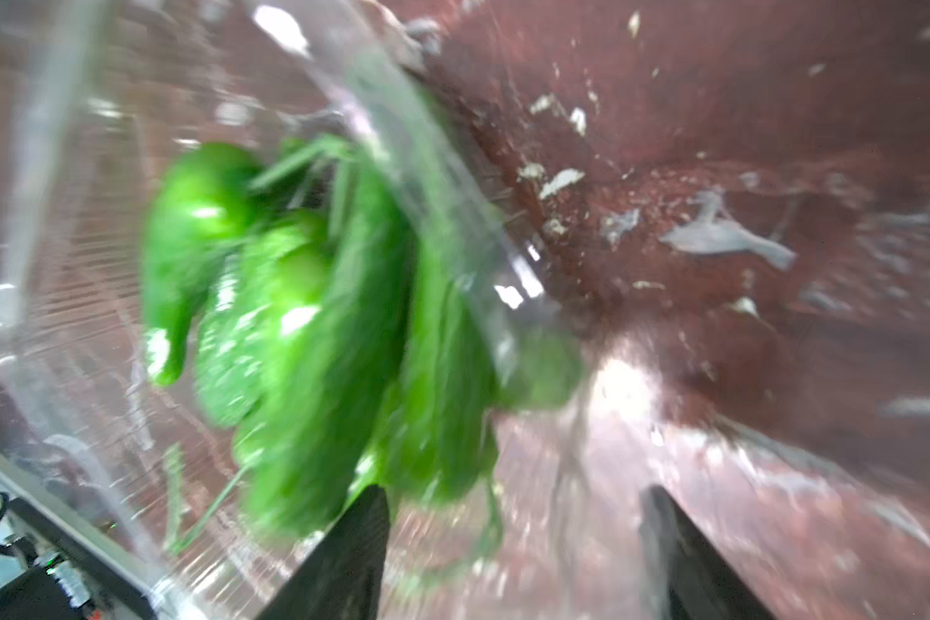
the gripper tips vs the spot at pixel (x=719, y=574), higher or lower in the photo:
higher
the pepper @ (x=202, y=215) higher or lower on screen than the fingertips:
higher
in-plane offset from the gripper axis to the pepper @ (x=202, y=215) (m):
0.079 left, 0.052 up
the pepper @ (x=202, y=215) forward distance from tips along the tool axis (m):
0.037
